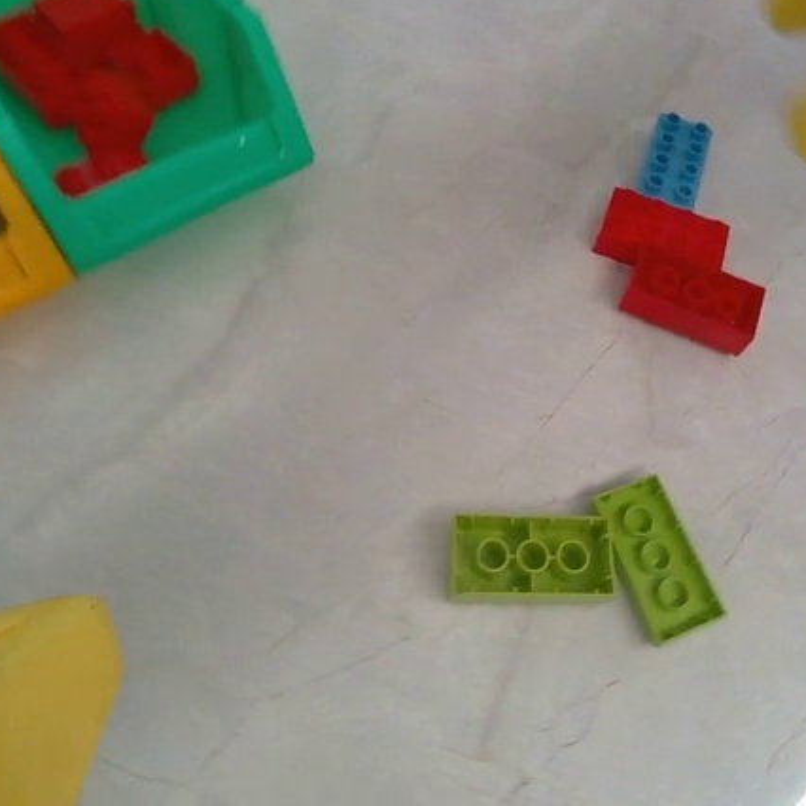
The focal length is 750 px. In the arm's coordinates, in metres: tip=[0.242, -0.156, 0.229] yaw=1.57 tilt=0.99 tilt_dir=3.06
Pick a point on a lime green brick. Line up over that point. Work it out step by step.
Lime green brick: pixel (663, 568)
Going straight down, the gripper lands at: (419, 734)
Gap right in the picture ~ 0.097 m
Gap up in the picture ~ 0.061 m
Picture right, in the arm's axes = (cos(yaw), sin(yaw)) = (cos(1.57), sin(1.57)) = (0.001, 1.000)
Picture up, in the arm's axes = (-sin(yaw), cos(yaw)) = (-1.000, 0.001)
Move = gap right * picture right + gap up * picture up = 0.097 * (0.001, 1.000) + 0.061 * (-1.000, 0.001) = (-0.061, 0.097) m
Target = tip + move = (0.242, -0.156) + (-0.061, 0.097) = (0.181, -0.059) m
Length of the move = sqrt((-0.061)**2 + 0.097**2) = 0.115 m
Lined up before moving (within 0.02 m)? 0.115 >= 0.02, so no
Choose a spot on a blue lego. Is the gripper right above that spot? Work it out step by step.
Blue lego: pixel (674, 163)
Going straight down, the gripper lands at: (419, 734)
Gap right in the picture ~ 0.127 m
Gap up in the picture ~ 0.274 m
Picture right, in the arm's axes = (cos(yaw), sin(yaw)) = (cos(1.57), sin(1.57)) = (0.001, 1.000)
Picture up, in the arm's axes = (-sin(yaw), cos(yaw)) = (-1.000, 0.001)
Move = gap right * picture right + gap up * picture up = 0.127 * (0.001, 1.000) + 0.274 * (-1.000, 0.001) = (-0.274, 0.127) m
Target = tip + move = (0.242, -0.156) + (-0.274, 0.127) = (-0.032, -0.029) m
Length of the move = sqrt((-0.274)**2 + 0.127**2) = 0.302 m
Lined up (within 0.02 m)? 0.302 >= 0.02, so no
